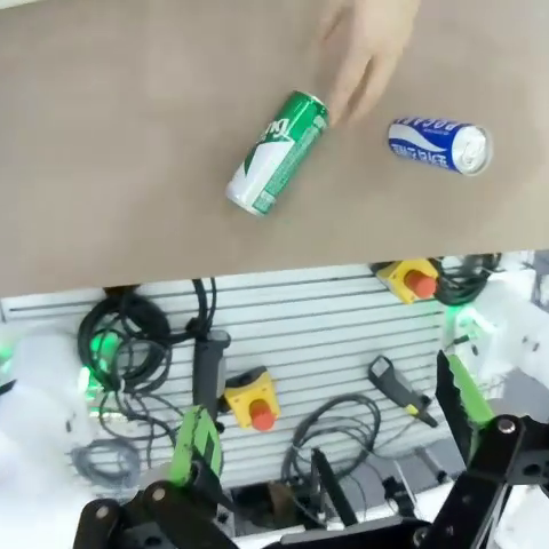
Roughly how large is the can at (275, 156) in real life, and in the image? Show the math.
Real span ≈ 13.4 cm
Endpoints: (241, 207), (316, 98)
Apparent span = √((316 - 241)² + (207 - 98)²) = 132 px
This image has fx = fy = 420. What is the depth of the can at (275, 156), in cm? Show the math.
Depth = focal length · real span / apparent span = 420 · 13.4 / 132 = 42.6 cm
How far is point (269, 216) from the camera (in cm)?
47.0
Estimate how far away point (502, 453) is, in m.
0.09
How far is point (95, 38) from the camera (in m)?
0.34
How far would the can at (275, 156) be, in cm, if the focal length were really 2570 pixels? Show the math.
Depth = focal length · real span / apparent span = 2570 · 13.4 / 132 = 260.9 cm
